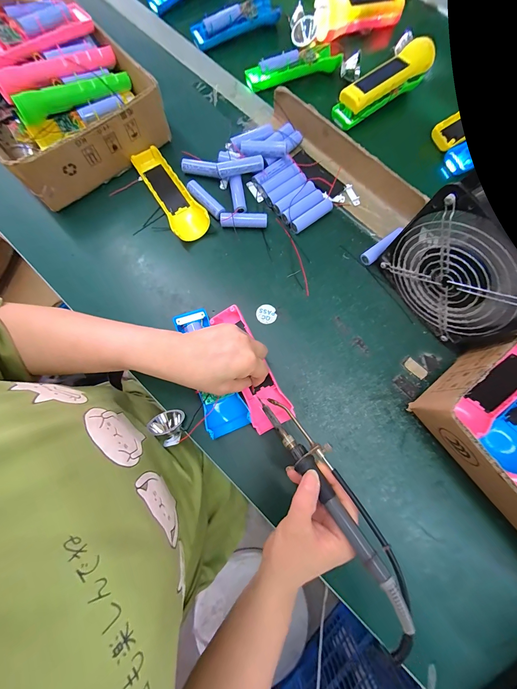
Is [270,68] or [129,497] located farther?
[270,68]

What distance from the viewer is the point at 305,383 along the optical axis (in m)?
0.344

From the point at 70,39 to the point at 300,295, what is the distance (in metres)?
0.471

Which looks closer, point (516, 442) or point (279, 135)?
point (516, 442)

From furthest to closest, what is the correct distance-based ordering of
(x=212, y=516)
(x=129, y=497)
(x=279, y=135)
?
(x=279, y=135)
(x=212, y=516)
(x=129, y=497)

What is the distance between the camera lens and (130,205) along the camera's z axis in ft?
1.298

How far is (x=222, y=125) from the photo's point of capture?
43.7 cm

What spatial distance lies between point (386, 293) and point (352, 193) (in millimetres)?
157

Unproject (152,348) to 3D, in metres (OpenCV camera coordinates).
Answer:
(-0.098, 0.004, 0.245)

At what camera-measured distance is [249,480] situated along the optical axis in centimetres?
31.7

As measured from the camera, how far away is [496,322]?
267 mm

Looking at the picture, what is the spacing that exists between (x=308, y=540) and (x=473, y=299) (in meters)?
0.282

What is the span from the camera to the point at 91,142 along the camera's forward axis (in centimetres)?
34.0

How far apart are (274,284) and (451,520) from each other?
0.359 m

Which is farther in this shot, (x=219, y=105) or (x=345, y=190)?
(x=219, y=105)

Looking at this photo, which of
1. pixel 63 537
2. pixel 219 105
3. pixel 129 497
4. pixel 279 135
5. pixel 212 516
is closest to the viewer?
pixel 63 537

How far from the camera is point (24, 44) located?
33.9cm

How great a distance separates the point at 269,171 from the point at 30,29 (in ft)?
1.135

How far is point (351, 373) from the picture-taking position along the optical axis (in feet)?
1.143

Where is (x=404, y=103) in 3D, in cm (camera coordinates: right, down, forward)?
(41.0, -68.0, 75.3)

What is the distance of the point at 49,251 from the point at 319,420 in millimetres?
436

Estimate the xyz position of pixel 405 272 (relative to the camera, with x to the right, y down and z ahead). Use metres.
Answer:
(0.181, -0.089, 0.331)

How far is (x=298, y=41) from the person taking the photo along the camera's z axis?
45.5 cm
